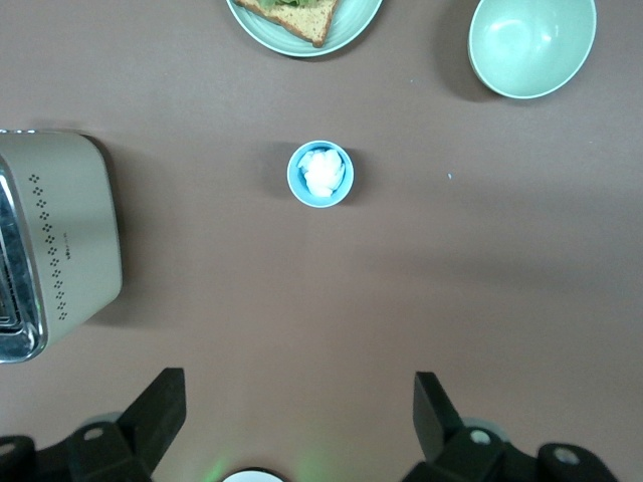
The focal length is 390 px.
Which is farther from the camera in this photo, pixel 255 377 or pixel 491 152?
pixel 255 377

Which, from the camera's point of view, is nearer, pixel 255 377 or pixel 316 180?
pixel 316 180

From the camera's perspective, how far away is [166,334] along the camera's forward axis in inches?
24.25

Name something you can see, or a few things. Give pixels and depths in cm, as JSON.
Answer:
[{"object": "toaster", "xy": [55, 241], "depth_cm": 43.2}, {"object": "pale green bowl", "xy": [531, 45], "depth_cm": 46.5}]

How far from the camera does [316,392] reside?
2.067 feet

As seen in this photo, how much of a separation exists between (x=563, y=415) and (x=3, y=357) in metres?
0.782

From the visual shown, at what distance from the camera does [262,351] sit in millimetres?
615

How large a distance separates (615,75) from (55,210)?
27.07 inches

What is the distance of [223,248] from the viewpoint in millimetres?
571

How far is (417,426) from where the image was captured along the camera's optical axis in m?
0.146

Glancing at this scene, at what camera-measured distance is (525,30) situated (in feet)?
1.516

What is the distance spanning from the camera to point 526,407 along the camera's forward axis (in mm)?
618

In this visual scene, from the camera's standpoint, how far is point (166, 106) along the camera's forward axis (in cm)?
52.0

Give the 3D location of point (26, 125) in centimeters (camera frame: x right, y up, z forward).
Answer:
(-41.3, 16.7, 53.4)

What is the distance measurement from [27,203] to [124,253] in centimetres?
19.4

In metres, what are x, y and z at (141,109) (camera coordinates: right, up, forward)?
(-0.248, 0.183, 0.522)

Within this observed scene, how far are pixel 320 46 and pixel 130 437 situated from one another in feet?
1.553

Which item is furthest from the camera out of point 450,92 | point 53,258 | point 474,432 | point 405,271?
point 405,271
